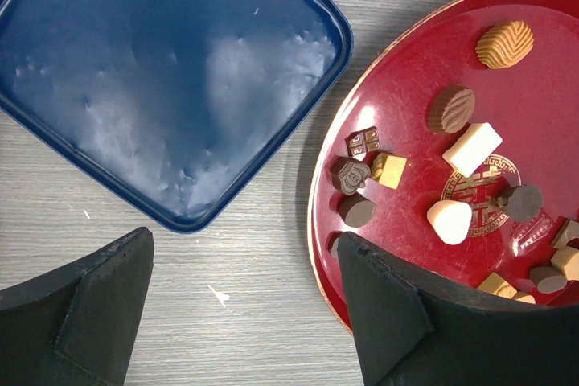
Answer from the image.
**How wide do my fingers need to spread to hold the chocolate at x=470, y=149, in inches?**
Around 0.9 inches.

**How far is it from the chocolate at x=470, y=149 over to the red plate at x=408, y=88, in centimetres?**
Around 6.3 centimetres.

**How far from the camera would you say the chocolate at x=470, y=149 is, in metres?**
Around 0.250 metres.

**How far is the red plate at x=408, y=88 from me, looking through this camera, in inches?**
Around 9.8 inches.

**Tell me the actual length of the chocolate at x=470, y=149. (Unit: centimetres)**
Around 3.9 centimetres.

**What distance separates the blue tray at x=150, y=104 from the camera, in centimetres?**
Around 23.3 centimetres.

